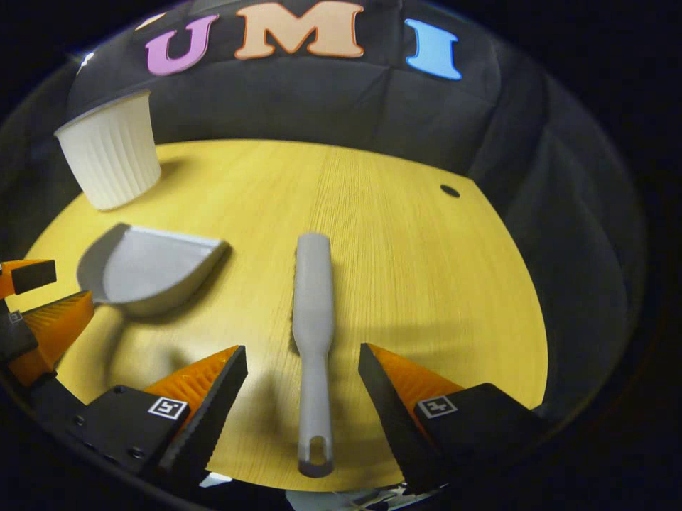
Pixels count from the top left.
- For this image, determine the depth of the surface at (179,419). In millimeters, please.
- It's about 44mm away.
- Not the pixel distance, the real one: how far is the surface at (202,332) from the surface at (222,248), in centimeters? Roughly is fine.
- Looks like 10cm.
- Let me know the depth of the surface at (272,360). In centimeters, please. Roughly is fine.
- Roughly 17cm.
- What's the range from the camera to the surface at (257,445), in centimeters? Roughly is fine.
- Looks like 11cm.
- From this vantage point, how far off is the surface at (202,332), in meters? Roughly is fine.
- It's about 0.17m away.
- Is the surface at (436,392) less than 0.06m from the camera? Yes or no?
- No
